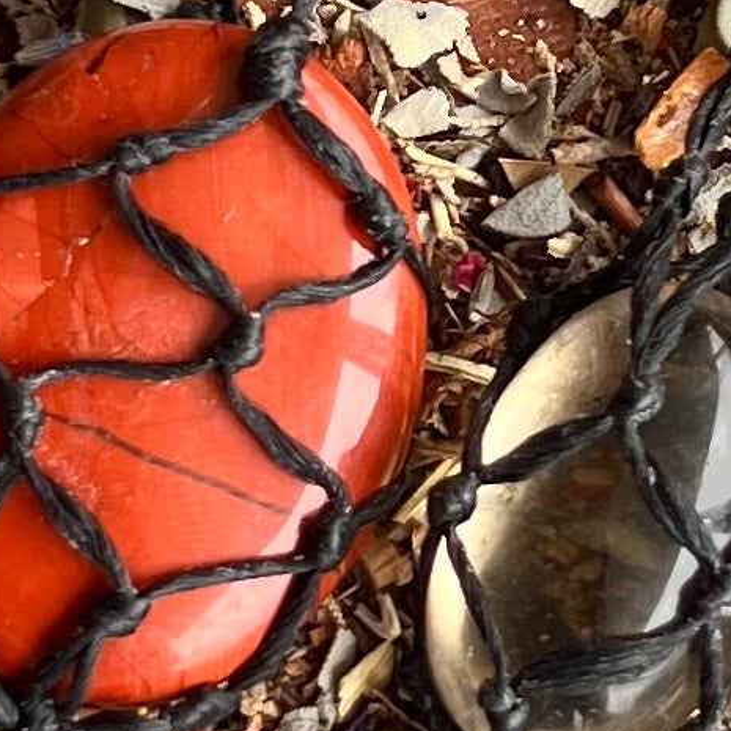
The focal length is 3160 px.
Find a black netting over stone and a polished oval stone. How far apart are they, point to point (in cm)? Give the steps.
Black netting over stone: pixel (220, 365), depth ≈ 15.4 cm
Polished oval stone: pixel (148, 313), depth ≈ 15.5 cm
Offset in the image plane ≈ 0.4 cm
Depth offset = 15.5 − 15.4 = 0.1 cm
Straight-line distance = √(offset in the image plane² + depth offset²) = √(0.4² + 0.1²) = 0.4 cm
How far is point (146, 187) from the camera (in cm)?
15.5
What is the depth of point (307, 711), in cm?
16.8
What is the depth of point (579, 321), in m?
0.16
